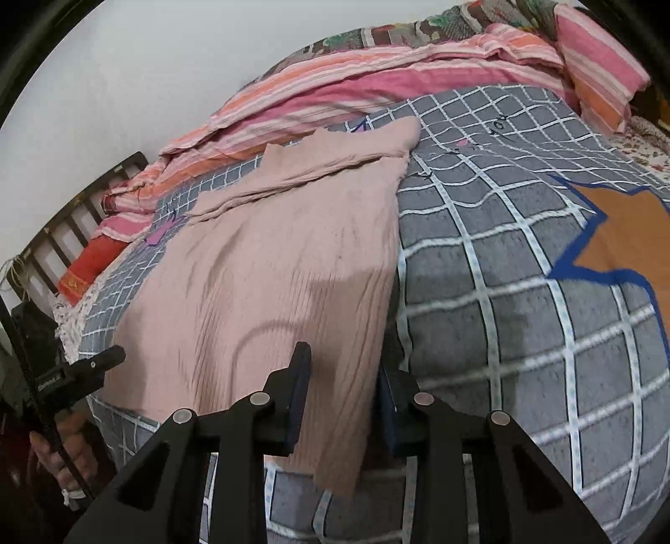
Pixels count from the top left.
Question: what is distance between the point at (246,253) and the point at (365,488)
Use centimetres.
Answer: 18.1

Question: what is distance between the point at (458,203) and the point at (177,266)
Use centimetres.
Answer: 27.7

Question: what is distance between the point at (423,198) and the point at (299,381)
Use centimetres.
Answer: 15.0

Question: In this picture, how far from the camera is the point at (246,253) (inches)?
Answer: 7.7

